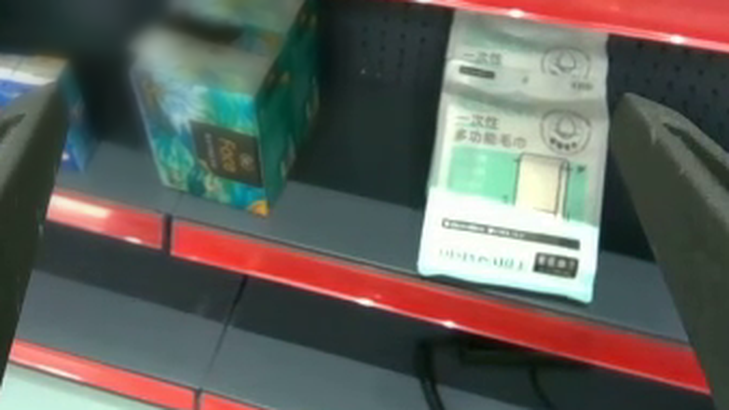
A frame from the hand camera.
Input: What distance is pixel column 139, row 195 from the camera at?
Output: roughly 0.763 m
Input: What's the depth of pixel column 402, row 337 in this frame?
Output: roughly 1.073 m
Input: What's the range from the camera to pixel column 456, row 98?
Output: roughly 0.744 m
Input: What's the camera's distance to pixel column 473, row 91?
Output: roughly 0.749 m
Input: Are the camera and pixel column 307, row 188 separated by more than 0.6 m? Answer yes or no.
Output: yes
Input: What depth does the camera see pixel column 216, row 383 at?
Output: roughly 1.001 m
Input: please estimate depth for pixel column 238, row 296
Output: roughly 1.077 m
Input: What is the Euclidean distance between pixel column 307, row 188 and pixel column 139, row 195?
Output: roughly 0.185 m
